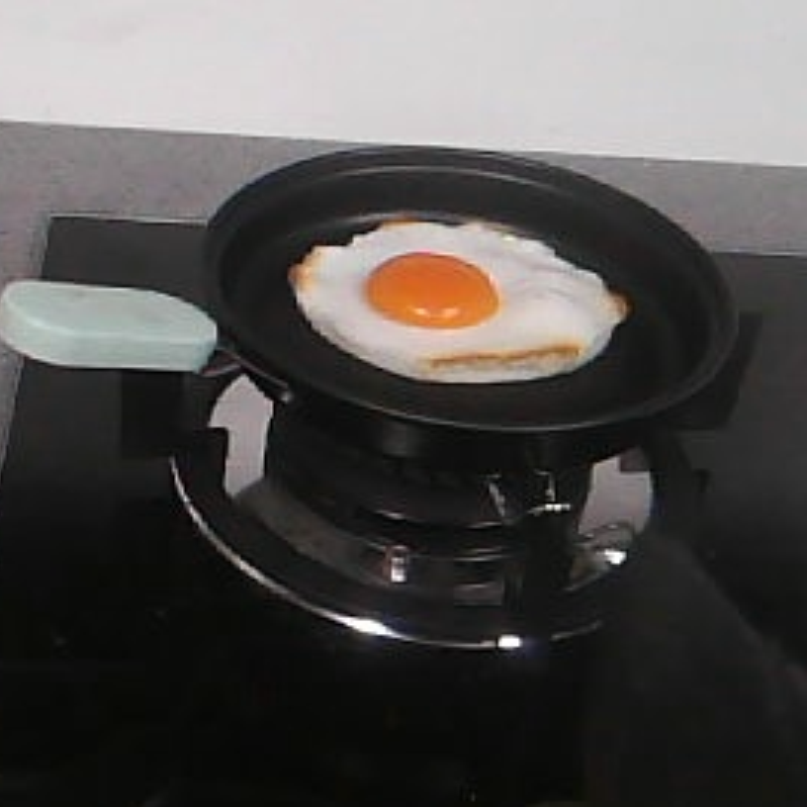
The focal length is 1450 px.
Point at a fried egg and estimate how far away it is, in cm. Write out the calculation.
Position in the image: (425, 301)
Edges: (298, 301), (624, 301)
Apparent size = 624 - 298 = 326 px
Physical size ≈ 10.6 cm
Depth = focal length · physical size / apparent size = 1450 · 10.6 / 326 = 47.1 cm
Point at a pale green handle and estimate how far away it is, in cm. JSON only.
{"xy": [69, 324], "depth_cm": 37.0}
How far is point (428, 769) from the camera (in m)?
0.400
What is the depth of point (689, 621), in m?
0.098
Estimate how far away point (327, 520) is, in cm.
46.4
